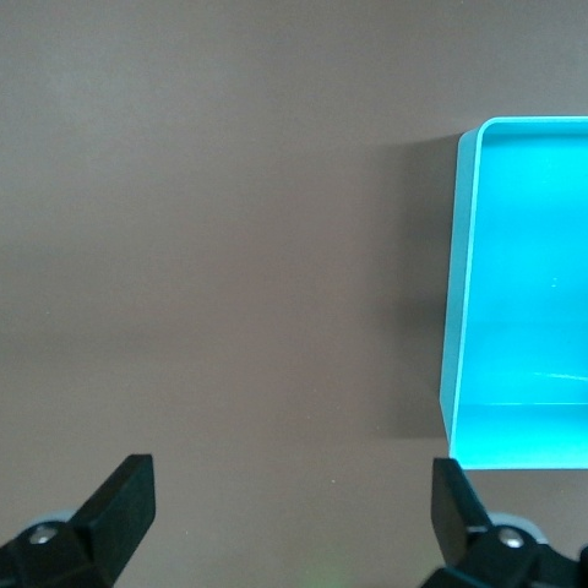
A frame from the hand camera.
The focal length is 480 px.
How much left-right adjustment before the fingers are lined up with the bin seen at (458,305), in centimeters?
Right: 12.8 cm
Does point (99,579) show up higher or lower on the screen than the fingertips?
Lower
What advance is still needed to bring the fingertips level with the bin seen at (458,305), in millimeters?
259 mm
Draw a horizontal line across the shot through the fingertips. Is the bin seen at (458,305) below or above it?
Above
